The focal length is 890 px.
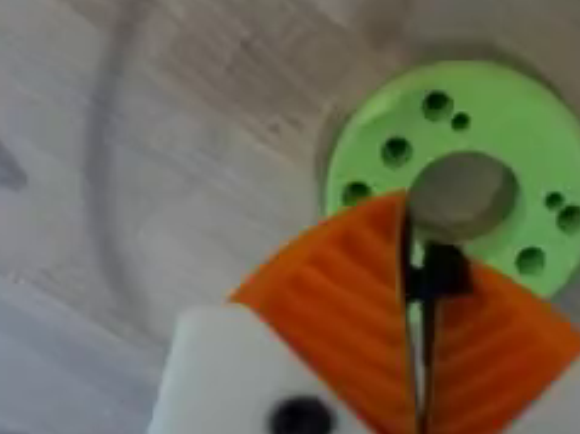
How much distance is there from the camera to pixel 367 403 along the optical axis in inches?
6.17

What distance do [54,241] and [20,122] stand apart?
4.2cm

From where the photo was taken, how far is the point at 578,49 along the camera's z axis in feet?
0.900

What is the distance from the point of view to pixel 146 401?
1.101 feet

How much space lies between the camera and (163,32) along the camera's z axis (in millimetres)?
286

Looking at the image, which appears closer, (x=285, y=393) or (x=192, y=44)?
(x=285, y=393)

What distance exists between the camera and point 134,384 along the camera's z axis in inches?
13.13

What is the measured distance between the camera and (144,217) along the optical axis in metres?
0.309

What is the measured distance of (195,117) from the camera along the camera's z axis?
0.295 metres

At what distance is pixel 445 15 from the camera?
0.902 ft

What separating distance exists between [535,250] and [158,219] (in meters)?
0.127

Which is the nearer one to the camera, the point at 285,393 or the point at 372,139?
the point at 285,393

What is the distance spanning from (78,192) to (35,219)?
0.018 m

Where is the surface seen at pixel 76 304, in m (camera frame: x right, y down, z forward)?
(-0.074, 0.031, 0.324)

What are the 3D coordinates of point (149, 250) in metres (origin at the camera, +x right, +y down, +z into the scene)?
(-0.047, 0.012, 0.314)

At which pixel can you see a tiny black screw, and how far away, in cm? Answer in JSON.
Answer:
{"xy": [442, 275], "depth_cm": 17.8}

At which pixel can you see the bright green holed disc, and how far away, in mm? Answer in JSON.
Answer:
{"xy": [462, 180], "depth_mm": 289}

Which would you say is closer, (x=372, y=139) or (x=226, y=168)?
(x=372, y=139)
